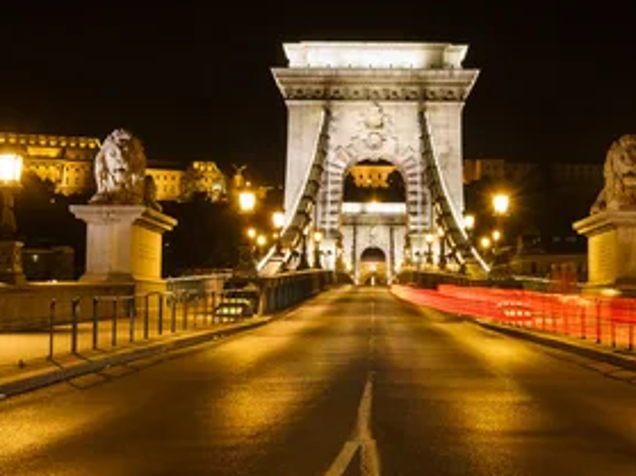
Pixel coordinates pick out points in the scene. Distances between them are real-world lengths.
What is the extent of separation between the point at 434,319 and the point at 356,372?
656 inches

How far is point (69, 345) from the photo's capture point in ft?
57.1

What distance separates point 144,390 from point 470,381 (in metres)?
4.20

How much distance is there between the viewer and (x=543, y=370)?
15.2m

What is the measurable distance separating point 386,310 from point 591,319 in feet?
49.3

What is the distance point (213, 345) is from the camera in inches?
802

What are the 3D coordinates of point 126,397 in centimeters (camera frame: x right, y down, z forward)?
(-217, 181, 1179)

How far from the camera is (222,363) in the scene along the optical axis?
53.2ft

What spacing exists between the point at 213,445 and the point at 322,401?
2932mm

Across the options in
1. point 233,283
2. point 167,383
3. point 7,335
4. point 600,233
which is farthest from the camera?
point 233,283

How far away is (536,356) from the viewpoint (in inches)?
698

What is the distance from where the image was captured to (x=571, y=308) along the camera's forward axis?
2248 centimetres

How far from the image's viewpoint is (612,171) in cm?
2353

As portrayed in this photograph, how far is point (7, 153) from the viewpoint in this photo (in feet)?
65.1

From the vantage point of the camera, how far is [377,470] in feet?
24.3

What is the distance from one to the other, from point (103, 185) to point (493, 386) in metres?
15.0

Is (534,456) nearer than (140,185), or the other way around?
(534,456)

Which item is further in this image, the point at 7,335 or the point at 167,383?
the point at 7,335

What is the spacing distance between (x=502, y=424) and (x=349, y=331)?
595 inches

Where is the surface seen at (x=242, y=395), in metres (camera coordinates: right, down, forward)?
(-0.87, 1.81, 11.98)

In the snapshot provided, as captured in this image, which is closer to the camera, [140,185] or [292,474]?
[292,474]

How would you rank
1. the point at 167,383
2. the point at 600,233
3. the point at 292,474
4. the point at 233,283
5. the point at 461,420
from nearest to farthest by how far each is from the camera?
the point at 292,474, the point at 461,420, the point at 167,383, the point at 600,233, the point at 233,283

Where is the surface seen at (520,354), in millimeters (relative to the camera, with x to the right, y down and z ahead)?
(3566, 2045, 18258)
